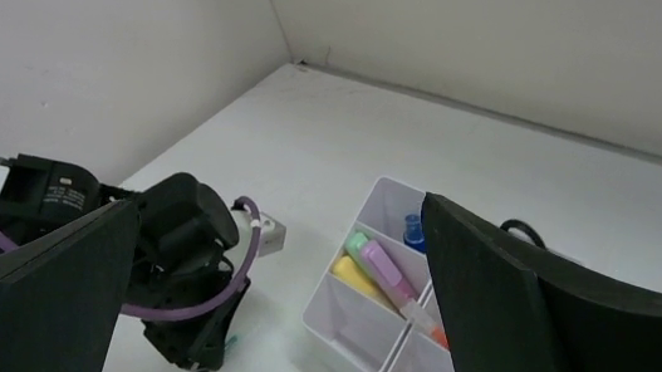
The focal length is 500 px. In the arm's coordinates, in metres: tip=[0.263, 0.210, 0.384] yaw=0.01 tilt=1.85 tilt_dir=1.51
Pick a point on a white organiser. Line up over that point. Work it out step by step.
White organiser: pixel (398, 367)
Going straight down, the gripper lands: below the image
Gap right in the image: about 0.016 m
Gap up in the image: about 0.119 m
Image right, in the arm's axes = (cos(yaw), sin(yaw)) = (cos(0.01), sin(0.01)) = (1.000, 0.010)
Image up, in the arm's axes = (-sin(yaw), cos(yaw)) = (-0.010, 1.000)
Move = gap right * image right + gap up * image up = 0.016 * (1.000, 0.010) + 0.119 * (-0.010, 1.000) = (0.015, 0.119) m
Goal = tip + move = (0.263, 0.210) + (0.015, 0.119) = (0.278, 0.329) m
Length of the move = sqrt(0.015^2 + 0.119^2) = 0.120 m
Lined up already (within 0.02 m)? 0.120 >= 0.02, so no
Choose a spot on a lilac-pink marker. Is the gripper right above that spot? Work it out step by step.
Lilac-pink marker: pixel (387, 275)
Going straight down, the gripper lands: below the image
Gap right in the image: about 0.023 m
Gap up in the image: about 0.193 m
Image right, in the arm's axes = (cos(yaw), sin(yaw)) = (cos(0.01), sin(0.01)) = (1.000, 0.010)
Image up, in the arm's axes = (-sin(yaw), cos(yaw)) = (-0.010, 1.000)
Move = gap right * image right + gap up * image up = 0.023 * (1.000, 0.010) + 0.193 * (-0.010, 1.000) = (0.021, 0.193) m
Goal = tip + move = (0.263, 0.210) + (0.021, 0.193) = (0.284, 0.403) m
Length of the move = sqrt(0.021^2 + 0.193^2) = 0.194 m
Lined up (within 0.02 m)? 0.194 >= 0.02, so no
